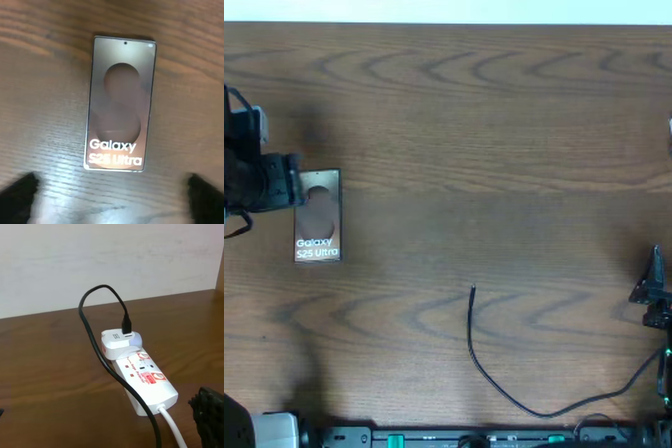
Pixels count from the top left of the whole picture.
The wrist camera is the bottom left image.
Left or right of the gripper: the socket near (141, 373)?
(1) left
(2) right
(2)
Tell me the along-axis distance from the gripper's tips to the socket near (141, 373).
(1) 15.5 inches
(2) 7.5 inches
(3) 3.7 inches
(2)
